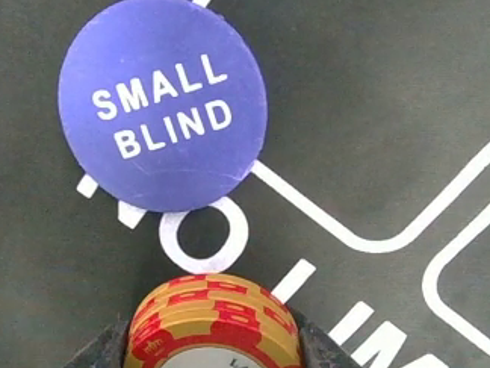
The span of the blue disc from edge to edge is 0.048 m.
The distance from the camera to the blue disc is 0.132 m.
